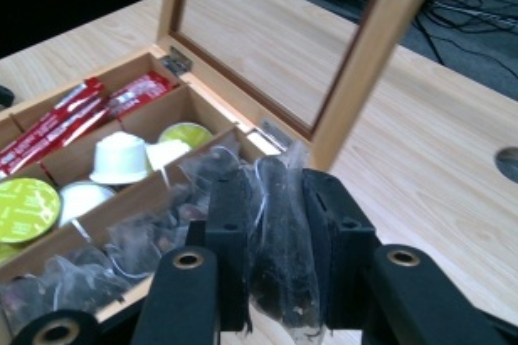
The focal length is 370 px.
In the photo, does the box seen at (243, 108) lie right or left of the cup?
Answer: Right.
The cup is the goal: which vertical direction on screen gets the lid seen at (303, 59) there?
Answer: Down.
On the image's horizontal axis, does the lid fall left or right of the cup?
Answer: Right.
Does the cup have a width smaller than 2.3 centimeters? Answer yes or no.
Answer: No.
